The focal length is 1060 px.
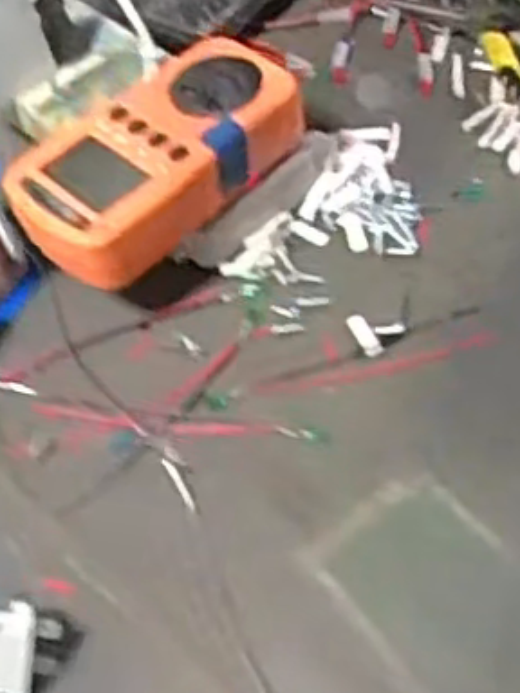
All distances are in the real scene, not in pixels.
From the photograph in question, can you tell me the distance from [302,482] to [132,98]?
19.4cm

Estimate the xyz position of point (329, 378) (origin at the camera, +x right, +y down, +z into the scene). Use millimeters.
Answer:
(30, 13, 448)

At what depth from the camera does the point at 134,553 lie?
1.361 ft

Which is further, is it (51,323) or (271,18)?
(271,18)

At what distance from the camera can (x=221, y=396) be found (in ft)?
1.474

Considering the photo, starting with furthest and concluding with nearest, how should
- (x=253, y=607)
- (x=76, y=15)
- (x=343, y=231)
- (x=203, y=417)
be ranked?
1. (x=76, y=15)
2. (x=343, y=231)
3. (x=203, y=417)
4. (x=253, y=607)

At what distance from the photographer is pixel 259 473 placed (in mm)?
426

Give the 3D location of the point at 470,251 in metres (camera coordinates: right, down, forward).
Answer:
(0.097, -0.044, 0.479)

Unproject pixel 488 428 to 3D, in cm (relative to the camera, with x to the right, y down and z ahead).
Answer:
(9.2, 3.3, 41.9)

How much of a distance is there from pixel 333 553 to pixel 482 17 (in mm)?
310

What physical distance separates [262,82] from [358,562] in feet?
0.700

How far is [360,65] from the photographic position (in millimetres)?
568

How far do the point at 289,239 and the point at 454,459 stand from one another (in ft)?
0.455

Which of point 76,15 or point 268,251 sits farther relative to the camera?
point 76,15

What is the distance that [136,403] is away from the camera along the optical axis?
0.454 meters

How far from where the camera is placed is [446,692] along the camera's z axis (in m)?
0.363

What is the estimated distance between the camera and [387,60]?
0.571 meters

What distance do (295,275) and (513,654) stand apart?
19.5cm

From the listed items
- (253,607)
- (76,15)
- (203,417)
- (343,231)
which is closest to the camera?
(253,607)

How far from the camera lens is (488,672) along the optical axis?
0.365 metres

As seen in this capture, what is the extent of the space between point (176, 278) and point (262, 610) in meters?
0.170

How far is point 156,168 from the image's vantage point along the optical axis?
1.471 feet

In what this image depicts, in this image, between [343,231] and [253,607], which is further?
[343,231]
